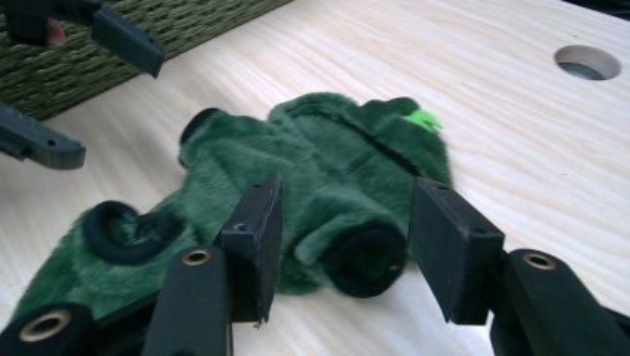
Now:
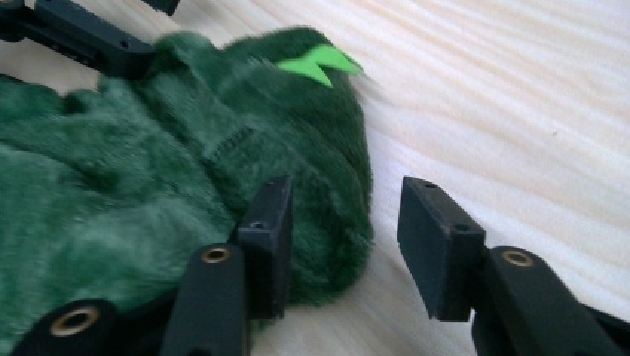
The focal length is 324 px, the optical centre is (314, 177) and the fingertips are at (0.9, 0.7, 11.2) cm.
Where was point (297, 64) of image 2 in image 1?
[411, 119]
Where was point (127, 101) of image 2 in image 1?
[297, 131]
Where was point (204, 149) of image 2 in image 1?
[337, 166]
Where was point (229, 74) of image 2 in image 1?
[381, 120]
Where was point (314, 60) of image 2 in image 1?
[419, 117]
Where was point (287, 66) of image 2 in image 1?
[408, 118]
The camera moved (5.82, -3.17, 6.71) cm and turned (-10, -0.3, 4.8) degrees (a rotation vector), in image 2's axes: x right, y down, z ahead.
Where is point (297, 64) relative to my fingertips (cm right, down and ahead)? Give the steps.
In image 1: (411, 119)
Lens distortion: small
Corrected for the turn = (411, 119) rotated by (10, 0.3, -4.8) degrees = (410, 49)
Parallax in x = 410 - 297 = 113 px
Pixels from centre = 410 - 314 = 96 px
Depth = (focal length × move right - pixels from centre × move ahead) / parallax = (324 × 5.82 - 96 × 6.71) / 113 = (1885.68 - 644.16) / 113 = 1241.52 / 113 = 11.0 cm
Right of the camera = (x - centre x) × depth / focal length = (297 - 314) × 11.0 / 324 = -0.6 cm
Down from the camera = (y - centre y) × depth / focal length = (64 - 177) × 11.0 / 324 = -3.8 cm
From the fingertips = (right, down, depth) - fingertips = (-0.6, -3.8, 11.0) - (0.9, 0.7, 11.2) = (-1.5, -4.5, -0.2) cm
If I closed now, would that point be between the fingertips? no
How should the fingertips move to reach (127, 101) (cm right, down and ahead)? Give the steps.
In image 1: (297, 131)
Lens distortion: small
Corrected for the turn = (297, 131) rotated by (10, 0.3, -4.8) degrees = (292, 73)
Parallax in x = 292 - 127 = 165 px
Pixels from centre = 292 - 314 = -22 px
Depth = (focal length × move right - pixels from centre × move ahead) / parallax = (324 × 5.82 - (-22) × 6.71) / 165 = (1885.68 - (-147.62)) / 165 = 2033.3 / 165 = 12.3 cm
Right of the camera = (x - centre x) × depth / focal length = (127 - 314) × 12.3 / 324 = -7.1 cm
Down from the camera = (y - centre y) × depth / focal length = (101 - 177) × 12.3 / 324 = -2.9 cm
From the fingertips = (right, down, depth) - fingertips = (-7.1, -2.9, 12.3) - (0.9, 0.7, 11.2) = (-8.0, -3.6, 1.1) cm
If I closed now, would that point be between the fingertips? no
